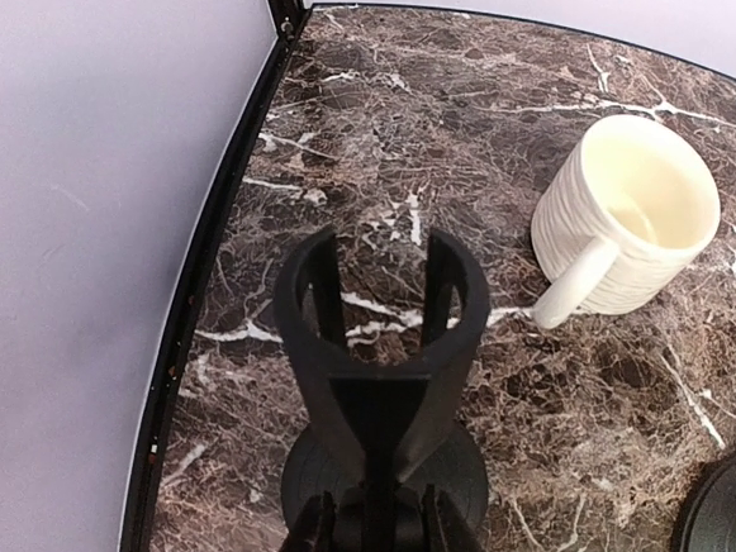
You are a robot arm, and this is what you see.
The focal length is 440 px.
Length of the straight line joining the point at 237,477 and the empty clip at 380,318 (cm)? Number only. 13.2
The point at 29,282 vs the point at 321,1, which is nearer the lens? point at 29,282
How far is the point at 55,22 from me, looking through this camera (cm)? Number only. 16.0
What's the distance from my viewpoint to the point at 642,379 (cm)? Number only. 23.4
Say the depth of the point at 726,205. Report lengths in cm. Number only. 27.5
